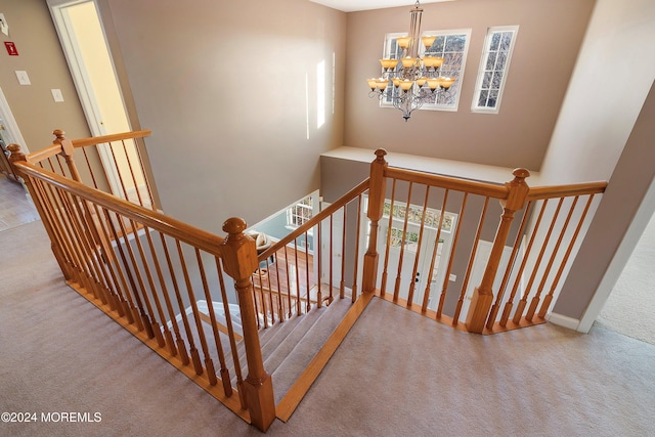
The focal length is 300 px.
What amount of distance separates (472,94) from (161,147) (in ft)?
14.8

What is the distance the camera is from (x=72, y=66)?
3.15 m

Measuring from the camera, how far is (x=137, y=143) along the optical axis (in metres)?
2.93

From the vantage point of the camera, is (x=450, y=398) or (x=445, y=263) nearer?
(x=450, y=398)

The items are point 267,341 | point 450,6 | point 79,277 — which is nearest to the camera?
point 79,277

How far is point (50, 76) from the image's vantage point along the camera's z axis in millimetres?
3090

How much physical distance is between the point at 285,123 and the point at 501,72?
3333 mm

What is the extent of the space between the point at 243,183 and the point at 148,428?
3.12 meters

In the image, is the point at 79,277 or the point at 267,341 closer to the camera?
the point at 79,277

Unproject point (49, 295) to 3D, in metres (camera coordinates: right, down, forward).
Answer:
(-2.06, 0.57, 2.23)

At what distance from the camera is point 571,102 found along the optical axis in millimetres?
3365

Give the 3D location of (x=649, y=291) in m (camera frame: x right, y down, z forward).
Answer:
(2.56, 0.58, 2.39)

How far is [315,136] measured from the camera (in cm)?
533

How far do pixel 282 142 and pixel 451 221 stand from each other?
10.2 feet

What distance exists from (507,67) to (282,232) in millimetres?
6068

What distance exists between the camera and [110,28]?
8.24 feet

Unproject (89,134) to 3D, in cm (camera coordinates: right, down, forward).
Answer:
(-272, -96, 344)

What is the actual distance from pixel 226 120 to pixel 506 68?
13.3ft

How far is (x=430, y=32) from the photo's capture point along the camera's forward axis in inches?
185

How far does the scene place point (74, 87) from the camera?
10.7 feet

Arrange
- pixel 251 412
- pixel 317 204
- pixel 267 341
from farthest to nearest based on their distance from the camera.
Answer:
1. pixel 317 204
2. pixel 267 341
3. pixel 251 412

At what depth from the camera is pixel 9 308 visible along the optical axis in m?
2.09

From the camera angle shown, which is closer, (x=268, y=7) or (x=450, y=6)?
(x=268, y=7)
